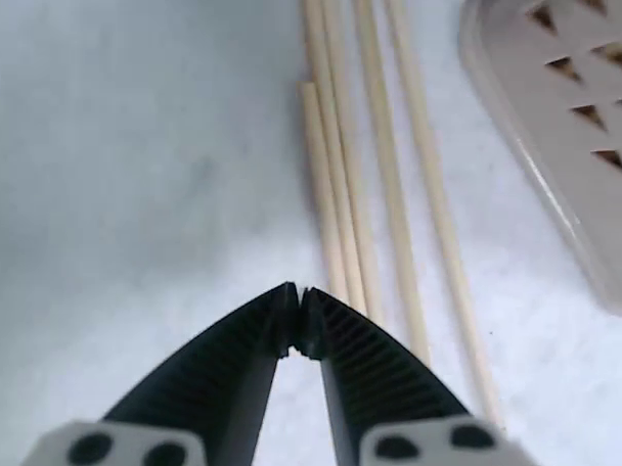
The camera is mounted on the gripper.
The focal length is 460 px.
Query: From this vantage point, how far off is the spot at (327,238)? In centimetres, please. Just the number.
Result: 16
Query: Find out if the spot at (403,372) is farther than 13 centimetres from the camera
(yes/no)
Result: No.
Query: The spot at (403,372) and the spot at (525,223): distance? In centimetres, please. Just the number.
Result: 11
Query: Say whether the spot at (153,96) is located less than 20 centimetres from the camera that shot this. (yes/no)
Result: Yes.
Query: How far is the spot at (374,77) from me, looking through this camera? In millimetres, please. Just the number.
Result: 157
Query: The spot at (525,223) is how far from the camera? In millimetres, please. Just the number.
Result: 179
